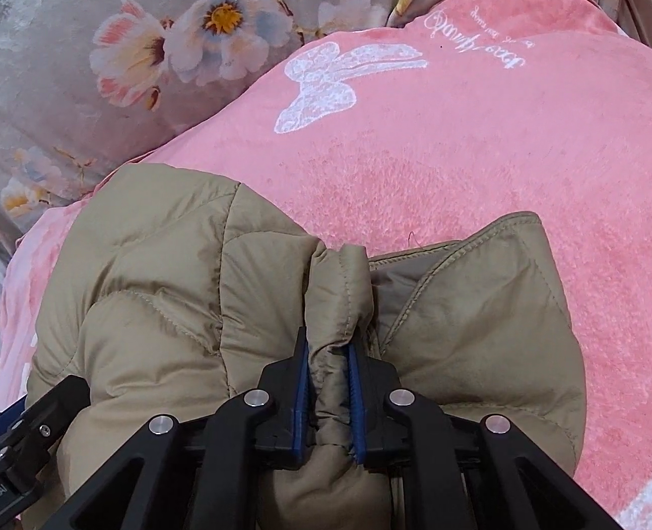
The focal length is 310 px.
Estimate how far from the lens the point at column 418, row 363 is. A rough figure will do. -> Approx. 0.11 metres
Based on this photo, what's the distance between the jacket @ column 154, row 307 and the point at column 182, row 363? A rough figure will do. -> Approx. 0.03 metres
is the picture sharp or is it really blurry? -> fairly sharp and clear
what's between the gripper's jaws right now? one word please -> fabric
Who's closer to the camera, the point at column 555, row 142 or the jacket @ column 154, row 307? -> The jacket @ column 154, row 307
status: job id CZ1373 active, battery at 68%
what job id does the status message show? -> the job id is CZ1373.
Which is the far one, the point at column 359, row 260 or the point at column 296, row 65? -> The point at column 296, row 65
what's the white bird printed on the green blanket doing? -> the blanket is actually pink, not green.
